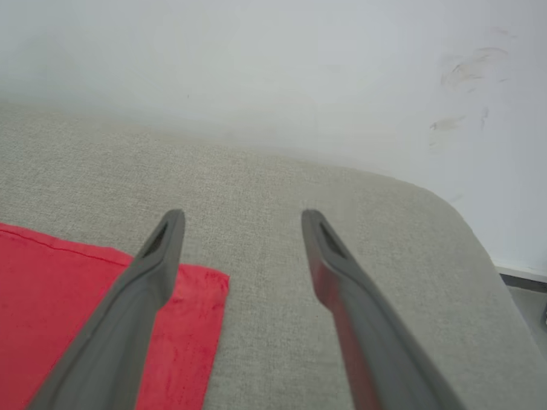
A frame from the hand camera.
Q1. At which pixel can you see a pale wall, and how far away, in metres? Write n/a for anything that's not in the picture.
A1. x=241, y=48, 0.443 meters

Q2. Estimate the camera's range to pixel x=537, y=387. Report lengths in metres.
A2. 0.245

Q3. Need depth of pixel x=460, y=384 from the camera. Report lengths in metres.
A3. 0.226

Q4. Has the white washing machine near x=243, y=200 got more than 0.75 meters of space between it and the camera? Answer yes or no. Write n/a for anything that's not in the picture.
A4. n/a

